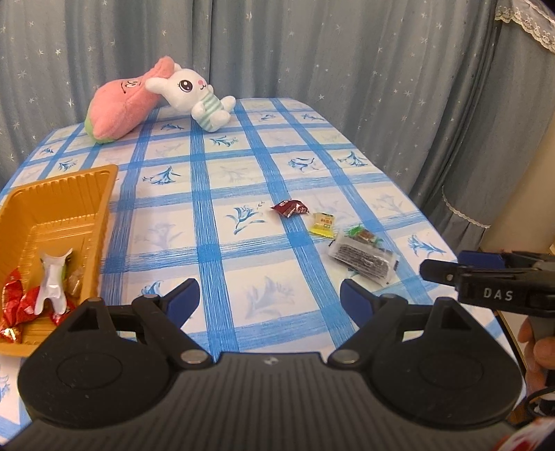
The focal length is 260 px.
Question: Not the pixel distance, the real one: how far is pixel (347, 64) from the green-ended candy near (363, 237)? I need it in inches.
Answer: Around 27.9 in, point to point.

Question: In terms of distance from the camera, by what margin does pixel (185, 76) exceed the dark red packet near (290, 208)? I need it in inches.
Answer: Roughly 3.7 in farther from the camera.

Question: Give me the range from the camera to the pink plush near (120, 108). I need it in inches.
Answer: 16.8 in.

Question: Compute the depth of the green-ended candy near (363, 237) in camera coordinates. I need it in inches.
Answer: About 12.6 in.

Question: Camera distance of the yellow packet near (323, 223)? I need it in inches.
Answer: About 13.4 in.

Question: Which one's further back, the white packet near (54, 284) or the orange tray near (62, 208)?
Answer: The orange tray sits farther back.

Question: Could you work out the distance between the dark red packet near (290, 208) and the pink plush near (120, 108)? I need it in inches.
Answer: Roughly 15.8 in.

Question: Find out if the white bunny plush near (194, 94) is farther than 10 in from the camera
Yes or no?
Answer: Yes.

